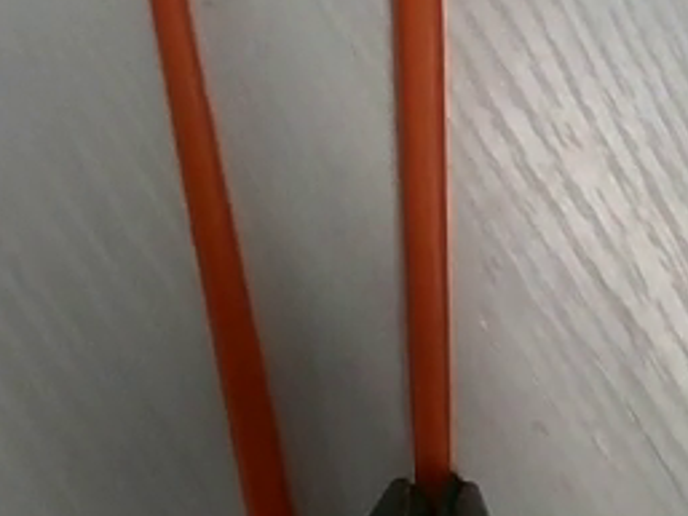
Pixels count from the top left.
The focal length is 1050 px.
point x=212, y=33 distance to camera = 15.0 cm
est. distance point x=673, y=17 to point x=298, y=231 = 6.0 cm
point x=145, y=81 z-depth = 15.0 cm
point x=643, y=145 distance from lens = 14.6 cm
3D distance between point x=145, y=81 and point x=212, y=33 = 1.1 cm
